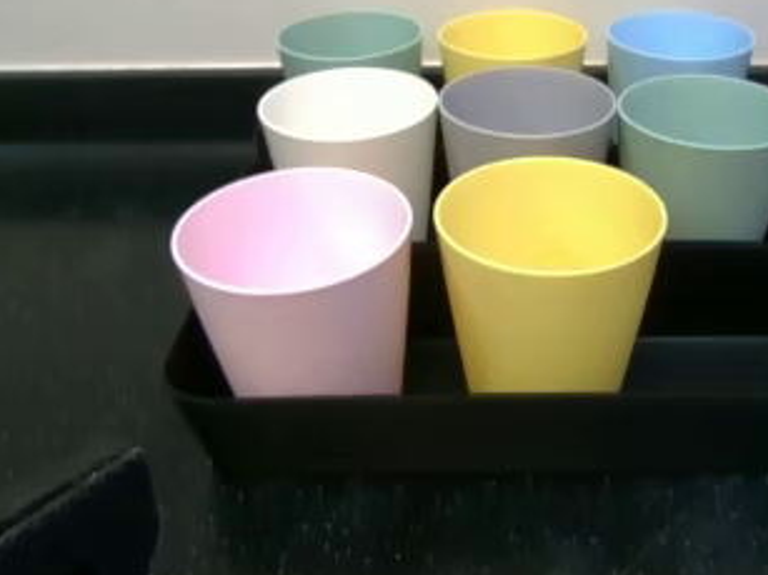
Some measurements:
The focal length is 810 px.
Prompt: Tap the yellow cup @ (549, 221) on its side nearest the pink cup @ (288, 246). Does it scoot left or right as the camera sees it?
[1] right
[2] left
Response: 1

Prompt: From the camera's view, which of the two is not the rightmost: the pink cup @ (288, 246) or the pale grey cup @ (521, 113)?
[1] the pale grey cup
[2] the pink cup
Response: 2

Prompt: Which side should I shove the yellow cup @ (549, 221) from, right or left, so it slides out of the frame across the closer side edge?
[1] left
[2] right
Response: 1

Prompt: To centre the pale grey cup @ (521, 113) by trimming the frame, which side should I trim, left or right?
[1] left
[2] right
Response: 1

